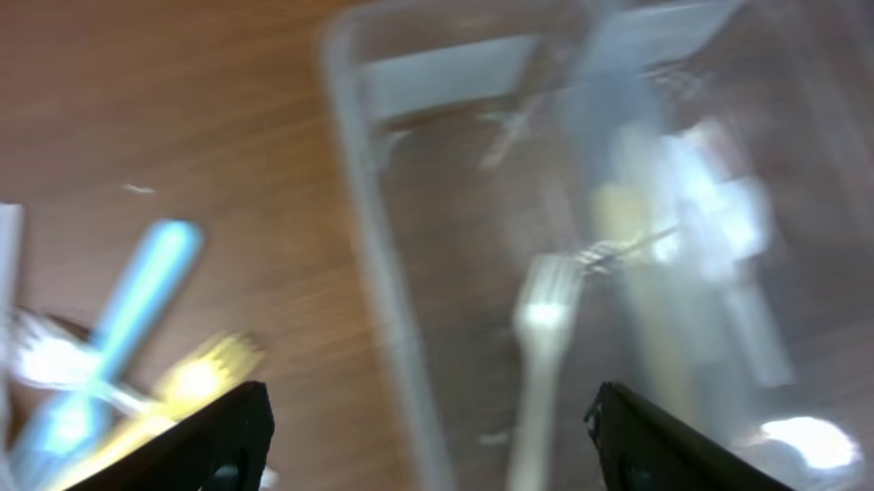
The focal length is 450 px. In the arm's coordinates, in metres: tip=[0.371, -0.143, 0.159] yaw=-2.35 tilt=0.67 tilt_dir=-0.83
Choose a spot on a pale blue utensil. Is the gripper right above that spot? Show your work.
Pale blue utensil: at (64, 430)
Where the gripper would land: (422, 364)
Gap right in the picture ≈ -0.185 m
Gap up in the picture ≈ -0.034 m
Picture right, in the arm's axes = (cos(yaw), sin(yaw)) = (cos(-2.35), sin(-2.35)) = (-0.703, -0.711)
Picture up, in the arm's axes = (-sin(yaw), cos(yaw)) = (0.711, -0.703)
Move = gap right × picture right + gap up × picture up = -0.185 × (-0.703, -0.711) + (-0.034) × (0.711, -0.703) = (0.106, 0.155) m
New position = tip + move = (0.371, -0.143) + (0.106, 0.155) = (0.477, 0.012) m
Distance to move = √(0.106² + 0.155²) = 0.188 m
Lined up (within 0.02 m)? 0.188 ≥ 0.02, so no
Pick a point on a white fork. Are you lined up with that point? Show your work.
White fork: at (544, 315)
Where the gripper would land: (422, 364)
Gap right in the picture ≈ 0.074 m
Gap up in the picture ≈ 0.031 m
Picture right, in the arm's axes = (cos(yaw), sin(yaw)) = (cos(-2.35), sin(-2.35)) = (-0.703, -0.711)
Picture up, in the arm's axes = (-sin(yaw), cos(yaw)) = (0.711, -0.703)
Move = gap right × picture right + gap up × picture up = 0.074 × (-0.703, -0.711) + 0.031 × (0.711, -0.703) = (-0.030, -0.074) m
New position = tip + move = (0.371, -0.143) + (-0.030, -0.074) = (0.341, -0.217) m
Distance to move = √((-0.030)² + (-0.074)²) = 0.080 m
Lined up (within 0.02 m)? 0.080 ≥ 0.02, so no
